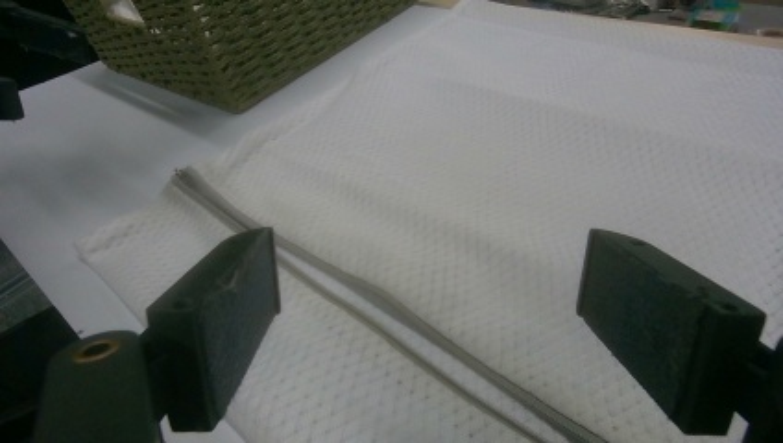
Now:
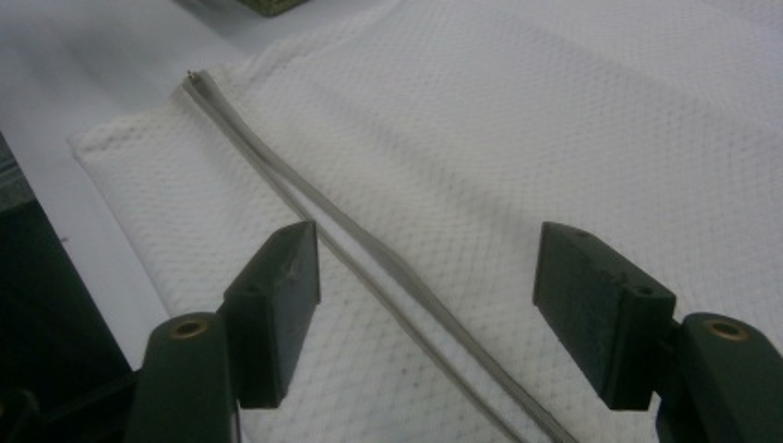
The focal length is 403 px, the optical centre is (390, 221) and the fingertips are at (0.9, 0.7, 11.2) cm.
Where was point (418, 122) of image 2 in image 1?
[381, 177]
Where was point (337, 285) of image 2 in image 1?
[330, 321]
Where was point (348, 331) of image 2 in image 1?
[345, 357]
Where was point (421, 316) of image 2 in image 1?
[408, 335]
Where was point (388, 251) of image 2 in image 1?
[372, 287]
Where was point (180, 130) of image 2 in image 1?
[173, 219]
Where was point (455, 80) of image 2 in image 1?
[406, 137]
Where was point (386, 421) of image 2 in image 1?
[391, 427]
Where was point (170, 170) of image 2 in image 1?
[169, 255]
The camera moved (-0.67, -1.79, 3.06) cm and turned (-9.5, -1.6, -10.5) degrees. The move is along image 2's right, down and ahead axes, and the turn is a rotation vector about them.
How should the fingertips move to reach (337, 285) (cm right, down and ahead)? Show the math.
In image 1: (330, 321)
Lens distortion: small
Without the rotation = (330, 321) rotated by (9.5, 1.6, 10.5) degrees = (332, 241)
Disparity in y = 241 - 285 = -44 px
Pixels from centre = 241 - 221 = 20 px
Depth = (focal length · move down - pixels from centre · move ahead) / disparity = (403 · (-1.79) - 20 · 3.06) / (-44) = (-721.37 - 61.2) / (-44) = -782.57 / (-44) = 17.8 cm
Right of the camera = (x - centre x) · depth / focal length = (337 - 390) · 17.8 / 403 = -2.3 cm
Down from the camera = (y - centre y) · depth / focal length = (285 - 221) · 17.8 / 403 = 2.8 cm
Offset = (right, down, depth) - fingertips = (-2.3, 2.8, 17.8) - (0.9, 0.7, 11.2) = (-3.2, 2.1, 6.6) cm
Between the fingers? no
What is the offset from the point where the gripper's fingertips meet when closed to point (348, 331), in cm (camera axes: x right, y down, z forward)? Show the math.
In image 1: (345, 357)
Lens distortion: small
Without the rotation = (345, 357) rotated by (9.5, 1.6, 10.5) degrees = (341, 277)
Disparity in y = 277 - 331 = -54 px
Pixels from centre = 277 - 221 = 56 px
Depth = (focal length · move down - pixels from centre · move ahead) / disparity = (403 · (-1.79) - 56 · 3.06) / (-54) = (-721.37 - 171.36) / (-54) = -892.73 / (-54) = 16.5 cm
Right of the camera = (x - centre x) · depth / focal length = (348 - 390) · 16.5 / 403 = -1.7 cm
Down from the camera = (y - centre y) · depth / focal length = (331 - 221) · 16.5 / 403 = 4.5 cm
Offset = (right, down, depth) - fingertips = (-1.7, 4.5, 16.5) - (0.9, 0.7, 11.2) = (-2.6, 3.8, 5.3) cm
Between the fingers? no
